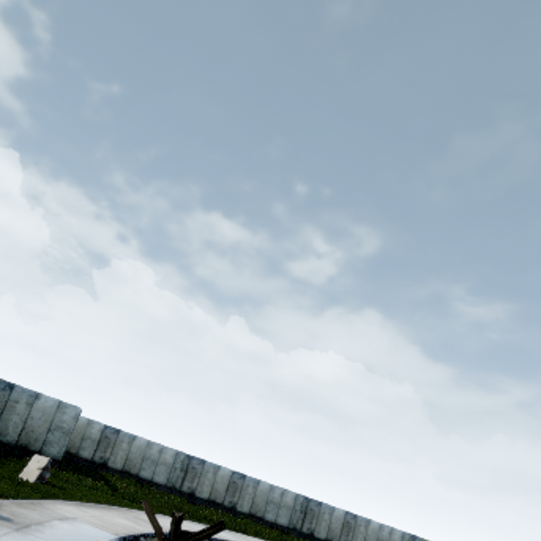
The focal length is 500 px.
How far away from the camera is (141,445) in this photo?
3687cm

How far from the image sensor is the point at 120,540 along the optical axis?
12524 mm

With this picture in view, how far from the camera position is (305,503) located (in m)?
41.0

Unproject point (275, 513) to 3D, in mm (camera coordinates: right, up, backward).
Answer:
(229, -20156, -39684)

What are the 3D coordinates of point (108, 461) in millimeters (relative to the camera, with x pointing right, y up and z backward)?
(-12413, -14576, -35535)

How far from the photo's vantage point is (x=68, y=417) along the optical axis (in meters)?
24.4

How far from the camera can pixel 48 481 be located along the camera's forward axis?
18059mm

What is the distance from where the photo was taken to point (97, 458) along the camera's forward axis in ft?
116

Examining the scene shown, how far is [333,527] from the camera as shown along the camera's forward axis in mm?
41428

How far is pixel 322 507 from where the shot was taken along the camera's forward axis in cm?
4153

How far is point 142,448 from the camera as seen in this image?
36.9 m

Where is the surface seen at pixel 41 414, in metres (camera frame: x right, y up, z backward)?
(-11.79, -7.42, -23.91)
